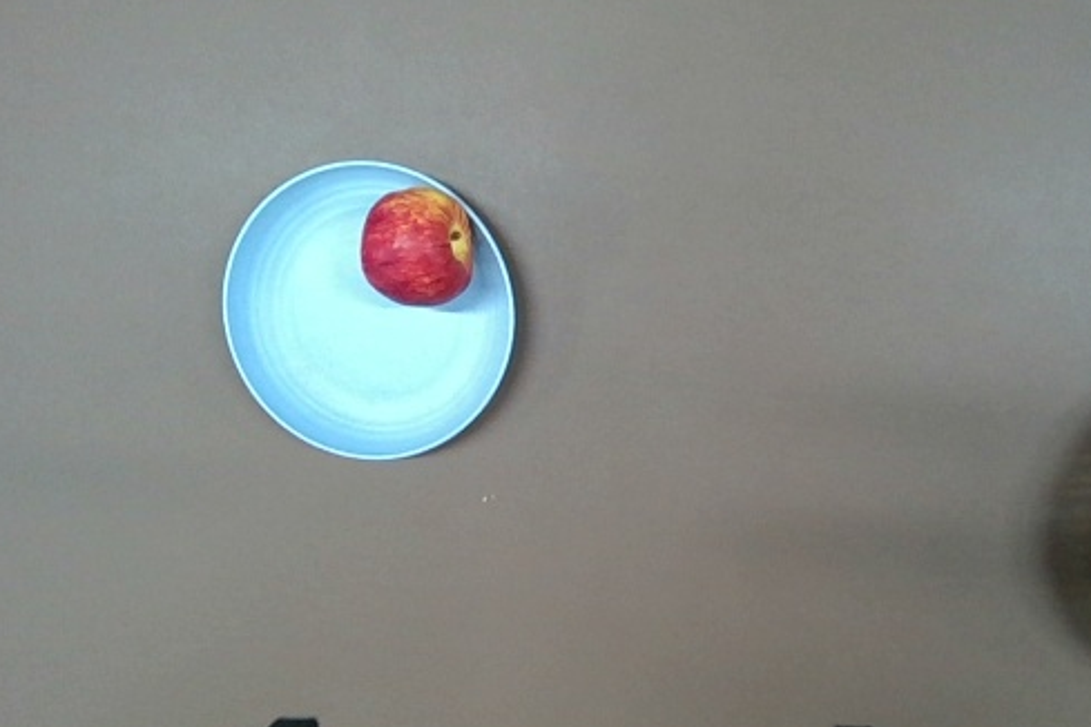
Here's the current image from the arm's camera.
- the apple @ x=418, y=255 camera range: 0.521 metres.
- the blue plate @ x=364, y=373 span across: 0.197 metres.
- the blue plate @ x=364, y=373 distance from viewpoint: 0.607 metres.
